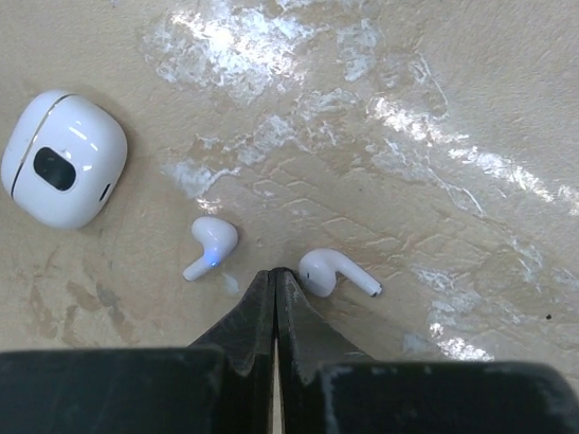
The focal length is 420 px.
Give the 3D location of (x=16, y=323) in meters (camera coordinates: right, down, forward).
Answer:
(-0.135, 0.052, 0.199)

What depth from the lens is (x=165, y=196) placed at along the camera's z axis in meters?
0.176

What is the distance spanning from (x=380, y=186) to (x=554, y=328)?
8.1 centimetres

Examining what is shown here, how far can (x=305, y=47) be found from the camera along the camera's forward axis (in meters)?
0.159

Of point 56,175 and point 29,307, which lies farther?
point 29,307

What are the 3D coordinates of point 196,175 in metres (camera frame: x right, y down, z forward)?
(-0.039, -0.017, 0.172)

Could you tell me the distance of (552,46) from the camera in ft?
0.467

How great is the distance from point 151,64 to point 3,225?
107 millimetres

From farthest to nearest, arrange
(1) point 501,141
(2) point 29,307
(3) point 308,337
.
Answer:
(2) point 29,307 > (1) point 501,141 > (3) point 308,337

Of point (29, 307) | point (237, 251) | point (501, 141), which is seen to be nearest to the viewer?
point (501, 141)

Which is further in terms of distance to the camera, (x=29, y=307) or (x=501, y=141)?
(x=29, y=307)

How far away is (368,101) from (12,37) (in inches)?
6.33

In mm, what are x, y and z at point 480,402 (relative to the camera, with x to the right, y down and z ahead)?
(14, 14, 31)

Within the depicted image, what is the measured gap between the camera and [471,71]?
14.8 centimetres

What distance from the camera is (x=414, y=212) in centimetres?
15.6

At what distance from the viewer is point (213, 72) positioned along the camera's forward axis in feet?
0.548

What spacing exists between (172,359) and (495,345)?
0.503 feet

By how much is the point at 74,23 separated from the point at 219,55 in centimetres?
6.8

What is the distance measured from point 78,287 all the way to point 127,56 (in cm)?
10.5

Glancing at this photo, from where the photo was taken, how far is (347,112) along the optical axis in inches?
6.21

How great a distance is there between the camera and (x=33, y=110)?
16.0cm

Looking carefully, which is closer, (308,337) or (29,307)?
(308,337)

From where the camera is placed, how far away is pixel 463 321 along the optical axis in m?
0.156
